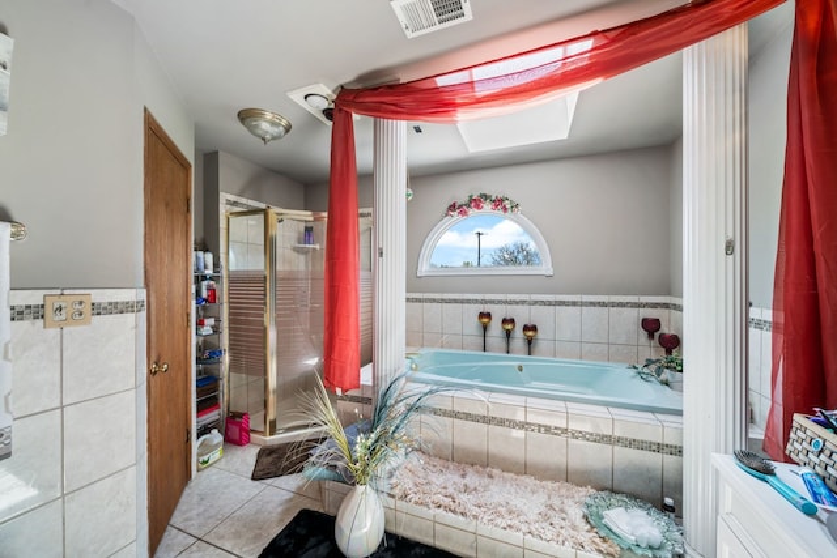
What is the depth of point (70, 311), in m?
1.010
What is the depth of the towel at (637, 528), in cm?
115.1
